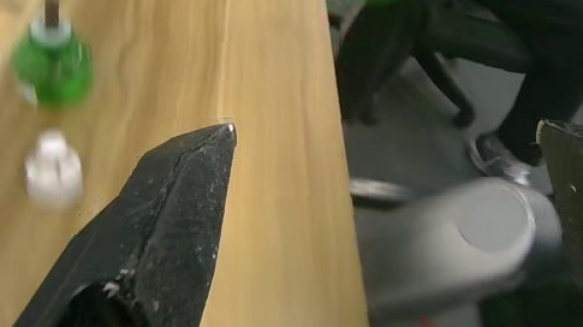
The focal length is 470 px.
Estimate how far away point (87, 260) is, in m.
0.060
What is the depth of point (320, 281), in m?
0.290
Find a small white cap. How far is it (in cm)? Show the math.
Location: (52, 168)
Edges: (24, 168), (81, 168)
Size in pixels = 81 - 24 = 57 px
Real size ~ 3.1 cm
Distance = focal length * real size / size in pixels = 470 * 3.1 / 57 = 25.6 cm
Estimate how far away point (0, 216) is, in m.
0.250
